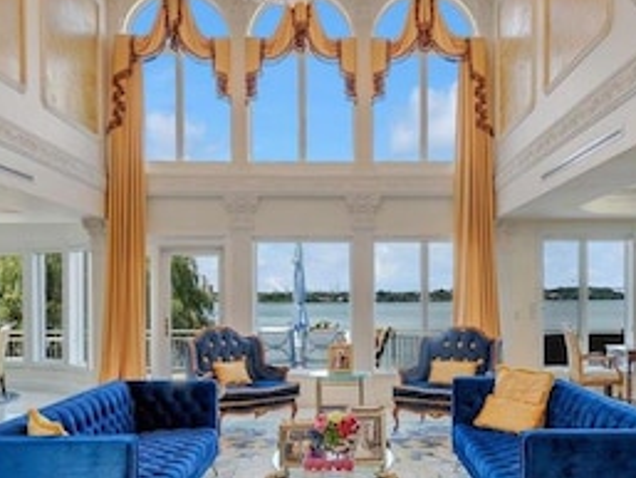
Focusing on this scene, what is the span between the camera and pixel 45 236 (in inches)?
450

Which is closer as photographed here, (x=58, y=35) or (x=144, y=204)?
(x=58, y=35)

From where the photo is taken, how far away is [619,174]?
5.79 meters

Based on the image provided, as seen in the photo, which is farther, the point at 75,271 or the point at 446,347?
the point at 75,271

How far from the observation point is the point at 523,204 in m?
7.88

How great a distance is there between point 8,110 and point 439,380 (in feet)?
16.6

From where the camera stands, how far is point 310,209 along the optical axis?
9.65 metres

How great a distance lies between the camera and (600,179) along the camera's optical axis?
19.9ft

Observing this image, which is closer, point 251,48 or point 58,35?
point 58,35

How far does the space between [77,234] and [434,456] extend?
734 cm

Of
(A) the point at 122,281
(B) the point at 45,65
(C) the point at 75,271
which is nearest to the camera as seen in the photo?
(B) the point at 45,65

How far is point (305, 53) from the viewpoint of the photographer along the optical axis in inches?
388

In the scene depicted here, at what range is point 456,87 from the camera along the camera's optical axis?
9472 millimetres

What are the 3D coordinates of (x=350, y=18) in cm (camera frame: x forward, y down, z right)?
(959, -297, 48)

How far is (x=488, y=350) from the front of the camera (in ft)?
24.7

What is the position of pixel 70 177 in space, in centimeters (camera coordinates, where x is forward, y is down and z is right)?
(821, -68, -288)

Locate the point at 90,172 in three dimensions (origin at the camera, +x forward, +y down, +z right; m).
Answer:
(8.82, -0.79, -2.85)

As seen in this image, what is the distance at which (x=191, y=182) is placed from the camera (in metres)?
9.57

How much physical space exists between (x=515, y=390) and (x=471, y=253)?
161 inches

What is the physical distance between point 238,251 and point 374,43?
3.43 meters

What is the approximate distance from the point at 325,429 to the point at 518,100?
5.35 meters

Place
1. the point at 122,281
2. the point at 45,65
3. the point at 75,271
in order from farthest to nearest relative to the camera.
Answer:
the point at 75,271 > the point at 122,281 > the point at 45,65

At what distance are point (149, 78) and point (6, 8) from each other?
3.22 meters
